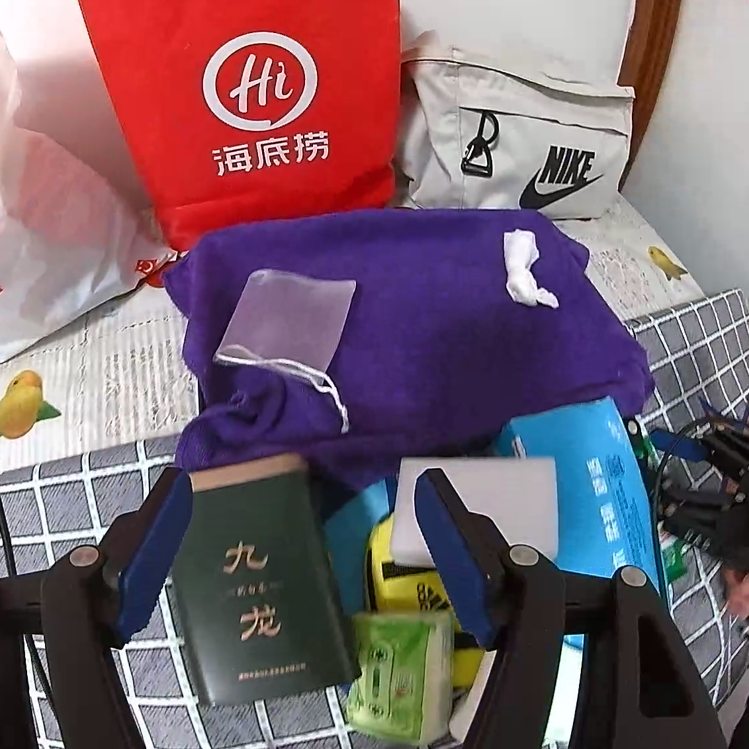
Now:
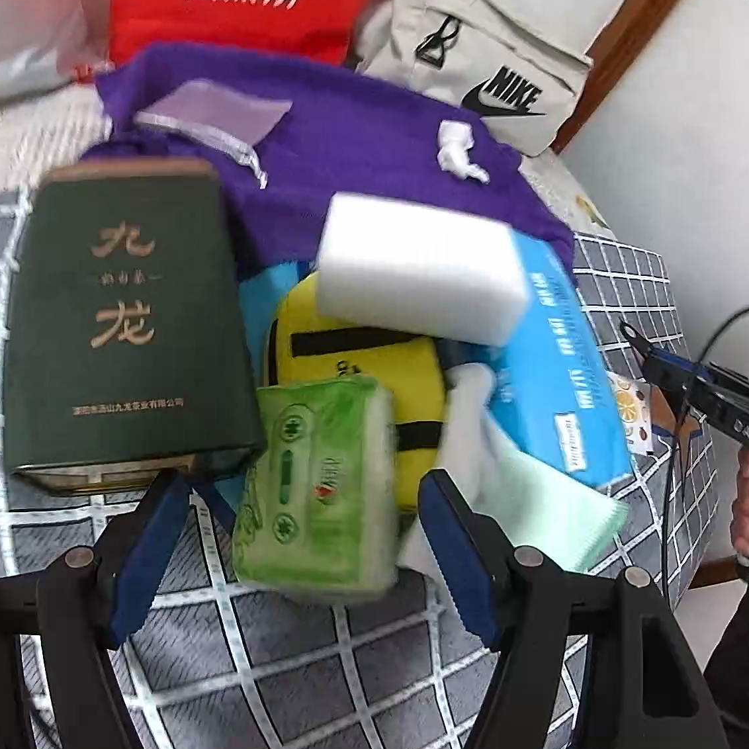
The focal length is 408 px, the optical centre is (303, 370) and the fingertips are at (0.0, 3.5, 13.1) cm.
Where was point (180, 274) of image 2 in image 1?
[289, 576]
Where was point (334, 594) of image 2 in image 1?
[407, 741]
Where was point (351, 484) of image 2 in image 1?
[417, 687]
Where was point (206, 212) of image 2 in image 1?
[298, 511]
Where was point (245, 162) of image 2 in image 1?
[324, 391]
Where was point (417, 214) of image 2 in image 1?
[471, 469]
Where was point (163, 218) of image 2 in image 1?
[267, 529]
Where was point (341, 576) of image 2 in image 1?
[409, 736]
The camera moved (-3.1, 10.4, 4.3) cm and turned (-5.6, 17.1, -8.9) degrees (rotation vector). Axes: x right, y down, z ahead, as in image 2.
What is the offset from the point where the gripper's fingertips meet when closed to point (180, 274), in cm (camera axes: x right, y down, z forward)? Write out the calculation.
Match in image 1: (289, 576)
Lens distortion: too large to triangulate
Estimated depth ≈ 12.4 cm
Right of the camera ≈ -4.0 cm
Down from the camera ≈ -3.1 cm
From the fingertips = (right, down, depth) - fingertips = (-4.0, -3.1, 12.4) - (0.0, 3.5, 13.1) = (-4.0, -6.6, -0.7) cm
Between the fingers? no
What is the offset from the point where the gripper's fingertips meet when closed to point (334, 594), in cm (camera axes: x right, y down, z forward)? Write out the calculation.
Match in image 1: (407, 741)
Lens distortion: too large to triangulate
Estimated depth ≈ 11.7 cm
Right of the camera ≈ 1.0 cm
Down from the camera ≈ 7.2 cm
From the fingertips = (right, down, depth) - fingertips = (1.0, 7.2, 11.7) - (0.0, 3.5, 13.1) = (1.0, 3.7, -1.4) cm
Between the fingers? no
